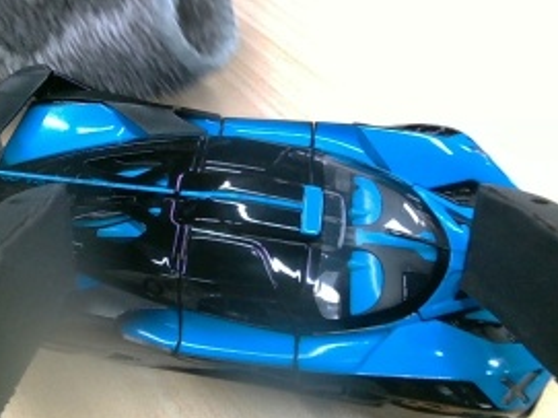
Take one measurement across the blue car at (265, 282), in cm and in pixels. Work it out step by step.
True size: about 6.2 cm
Opposite edges: (249, 374), (294, 123)
Apparent size = sqrt((294 - 249)^2 + (374 - 123)^2) = 255 px
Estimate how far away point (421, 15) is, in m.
0.173
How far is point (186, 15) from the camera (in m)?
0.124
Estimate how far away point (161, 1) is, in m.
0.113
